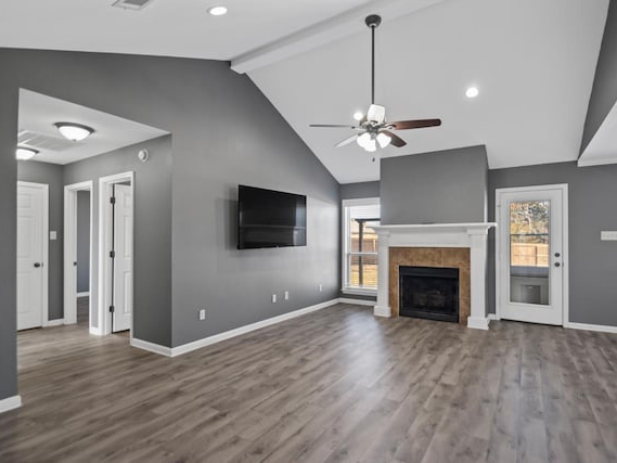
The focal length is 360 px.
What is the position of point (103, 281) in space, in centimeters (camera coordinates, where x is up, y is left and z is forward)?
(-69, 282, 502)

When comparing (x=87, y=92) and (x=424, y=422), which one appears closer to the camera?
(x=424, y=422)

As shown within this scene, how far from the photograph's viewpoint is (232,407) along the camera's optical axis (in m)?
2.82

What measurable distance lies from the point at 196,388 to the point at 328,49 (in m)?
3.97

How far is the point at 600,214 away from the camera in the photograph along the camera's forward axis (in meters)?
4.99

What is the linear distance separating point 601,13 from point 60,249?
734 cm

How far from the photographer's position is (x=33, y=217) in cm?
538

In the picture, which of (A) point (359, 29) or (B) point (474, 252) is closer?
(A) point (359, 29)

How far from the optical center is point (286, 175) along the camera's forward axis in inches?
227

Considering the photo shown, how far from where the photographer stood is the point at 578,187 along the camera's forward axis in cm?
515

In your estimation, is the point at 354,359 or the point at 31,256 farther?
the point at 31,256

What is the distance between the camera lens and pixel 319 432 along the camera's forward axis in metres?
2.43

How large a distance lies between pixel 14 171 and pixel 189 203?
163cm

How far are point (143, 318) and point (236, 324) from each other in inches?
44.9

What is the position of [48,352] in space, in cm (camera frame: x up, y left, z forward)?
(-141, 302, 426)

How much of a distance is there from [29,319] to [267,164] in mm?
4118

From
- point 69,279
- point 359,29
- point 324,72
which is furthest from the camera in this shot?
point 69,279

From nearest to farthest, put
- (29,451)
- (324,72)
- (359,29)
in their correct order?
(29,451) < (359,29) < (324,72)

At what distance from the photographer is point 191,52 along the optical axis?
12.8ft

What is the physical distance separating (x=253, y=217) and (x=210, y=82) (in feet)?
5.81

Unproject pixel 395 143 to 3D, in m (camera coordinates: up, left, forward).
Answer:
(0.93, -0.92, 3.73)

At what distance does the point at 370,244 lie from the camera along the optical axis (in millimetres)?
7202

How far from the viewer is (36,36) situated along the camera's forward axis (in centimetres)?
270
